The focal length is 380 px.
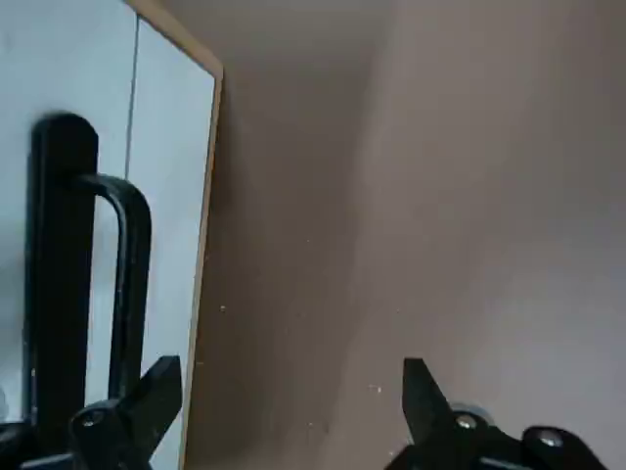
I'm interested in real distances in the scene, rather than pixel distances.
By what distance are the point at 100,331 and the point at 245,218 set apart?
5.89 inches

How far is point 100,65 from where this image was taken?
0.464 feet

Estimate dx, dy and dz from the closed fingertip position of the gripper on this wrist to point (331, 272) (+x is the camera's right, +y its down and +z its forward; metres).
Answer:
(0.021, -0.026, 0.132)

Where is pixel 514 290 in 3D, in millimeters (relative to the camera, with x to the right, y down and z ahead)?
(142, 36, 269)

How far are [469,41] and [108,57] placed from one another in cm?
22.9

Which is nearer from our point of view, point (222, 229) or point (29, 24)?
point (29, 24)

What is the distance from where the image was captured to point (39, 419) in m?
0.12

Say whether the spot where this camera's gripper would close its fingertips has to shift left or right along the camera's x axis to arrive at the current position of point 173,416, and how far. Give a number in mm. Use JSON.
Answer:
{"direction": "left", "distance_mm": 42}

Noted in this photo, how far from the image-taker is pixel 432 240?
274mm

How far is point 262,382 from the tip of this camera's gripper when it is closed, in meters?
0.17

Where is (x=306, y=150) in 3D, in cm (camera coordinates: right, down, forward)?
(-0.6, -6.7, 28.2)

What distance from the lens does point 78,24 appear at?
0.13 m

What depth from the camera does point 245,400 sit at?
31.1 cm

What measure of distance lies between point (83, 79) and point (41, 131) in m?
0.03

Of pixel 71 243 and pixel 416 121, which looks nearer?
pixel 71 243

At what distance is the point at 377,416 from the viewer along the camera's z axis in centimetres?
29.4

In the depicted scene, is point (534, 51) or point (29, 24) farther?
point (534, 51)

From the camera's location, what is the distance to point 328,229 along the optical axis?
285 millimetres

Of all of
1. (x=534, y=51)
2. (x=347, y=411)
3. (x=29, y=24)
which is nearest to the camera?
(x=29, y=24)

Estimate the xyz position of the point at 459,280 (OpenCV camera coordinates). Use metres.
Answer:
(0.105, 0.029, 0.274)

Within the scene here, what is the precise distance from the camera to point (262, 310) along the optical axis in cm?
29.9

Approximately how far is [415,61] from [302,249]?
0.16 m

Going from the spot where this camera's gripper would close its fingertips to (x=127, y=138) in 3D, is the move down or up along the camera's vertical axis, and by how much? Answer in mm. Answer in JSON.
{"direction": "up", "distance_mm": 94}

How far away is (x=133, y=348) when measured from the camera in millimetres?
125

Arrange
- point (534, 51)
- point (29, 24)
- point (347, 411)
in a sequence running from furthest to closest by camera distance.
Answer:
point (347, 411) > point (534, 51) > point (29, 24)

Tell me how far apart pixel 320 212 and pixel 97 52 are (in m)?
0.17

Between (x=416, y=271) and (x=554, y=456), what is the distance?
19.8cm
